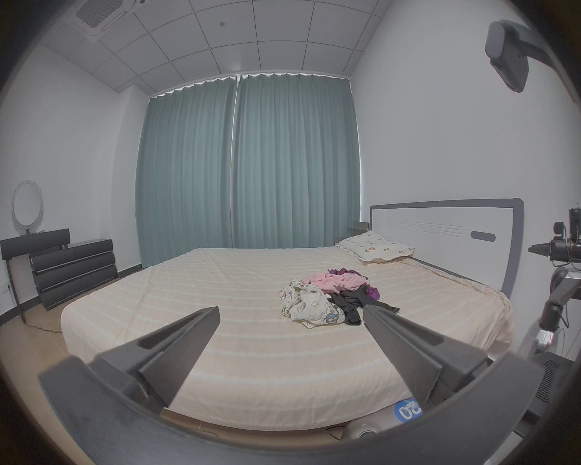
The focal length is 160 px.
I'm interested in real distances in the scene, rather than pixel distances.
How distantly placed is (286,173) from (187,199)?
1.38 metres

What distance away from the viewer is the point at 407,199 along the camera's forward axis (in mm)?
1095

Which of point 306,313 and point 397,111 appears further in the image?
point 397,111

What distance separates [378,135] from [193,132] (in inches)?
92.70

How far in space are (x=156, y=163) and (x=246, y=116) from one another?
1.49 m

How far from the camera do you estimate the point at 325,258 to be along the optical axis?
4.079 feet

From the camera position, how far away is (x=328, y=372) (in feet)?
0.94

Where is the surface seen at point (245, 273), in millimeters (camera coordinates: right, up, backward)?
(-272, -254, -937)

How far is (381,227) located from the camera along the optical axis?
1.47m

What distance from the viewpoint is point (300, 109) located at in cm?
179.5

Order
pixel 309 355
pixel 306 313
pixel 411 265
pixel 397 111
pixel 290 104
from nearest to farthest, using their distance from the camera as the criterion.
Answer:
pixel 309 355, pixel 306 313, pixel 411 265, pixel 397 111, pixel 290 104

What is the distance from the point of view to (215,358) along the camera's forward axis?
312mm

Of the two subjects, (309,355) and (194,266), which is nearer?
(309,355)

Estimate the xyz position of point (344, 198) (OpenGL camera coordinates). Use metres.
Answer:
(0.723, 0.442, -1.982)

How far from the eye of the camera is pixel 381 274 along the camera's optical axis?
33.26 inches

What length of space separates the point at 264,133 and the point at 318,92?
1035 mm

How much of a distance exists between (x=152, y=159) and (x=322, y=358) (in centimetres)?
296.3

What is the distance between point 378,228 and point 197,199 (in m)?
2.21

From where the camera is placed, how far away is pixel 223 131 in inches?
69.90

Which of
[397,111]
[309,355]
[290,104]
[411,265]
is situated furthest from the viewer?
[290,104]

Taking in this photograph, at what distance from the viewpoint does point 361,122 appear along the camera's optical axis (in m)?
1.71

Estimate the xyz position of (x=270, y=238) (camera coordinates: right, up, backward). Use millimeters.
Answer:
(-239, -76, -1980)

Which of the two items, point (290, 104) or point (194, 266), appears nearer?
point (194, 266)
